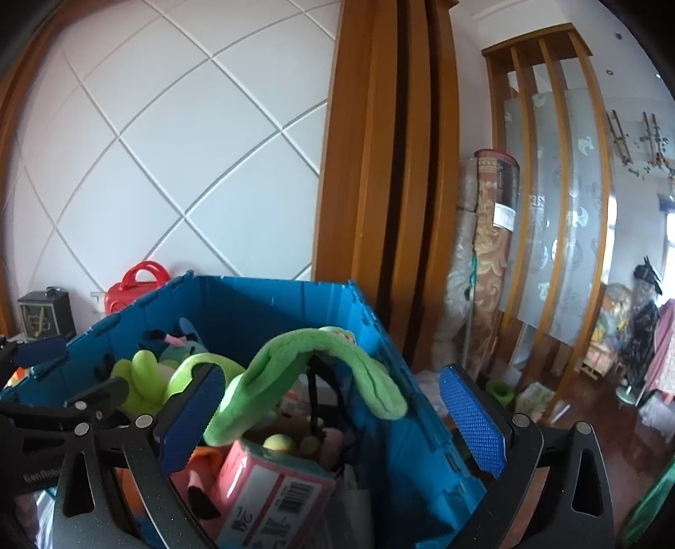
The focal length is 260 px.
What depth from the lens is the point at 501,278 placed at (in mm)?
908

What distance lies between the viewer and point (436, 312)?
3.014ft

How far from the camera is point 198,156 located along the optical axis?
0.67 meters

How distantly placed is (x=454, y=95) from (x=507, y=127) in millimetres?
548

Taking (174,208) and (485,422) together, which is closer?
(485,422)

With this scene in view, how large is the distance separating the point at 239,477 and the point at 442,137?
38.96 inches

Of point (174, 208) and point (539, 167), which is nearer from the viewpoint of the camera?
point (174, 208)

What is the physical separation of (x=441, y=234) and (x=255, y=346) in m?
0.69

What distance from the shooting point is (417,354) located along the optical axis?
95.1 centimetres

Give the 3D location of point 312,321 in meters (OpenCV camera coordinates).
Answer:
(-0.046, 0.077, 0.609)

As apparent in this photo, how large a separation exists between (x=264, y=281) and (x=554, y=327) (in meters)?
1.16

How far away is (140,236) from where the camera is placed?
0.67 metres

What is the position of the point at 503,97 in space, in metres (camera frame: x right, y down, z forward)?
(0.939, -1.047, 0.899)

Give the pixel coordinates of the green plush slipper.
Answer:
(303, 343)

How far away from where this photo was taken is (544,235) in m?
0.86

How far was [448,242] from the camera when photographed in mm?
851

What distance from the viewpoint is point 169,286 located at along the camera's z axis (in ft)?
1.44

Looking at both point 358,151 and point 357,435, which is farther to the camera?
point 358,151
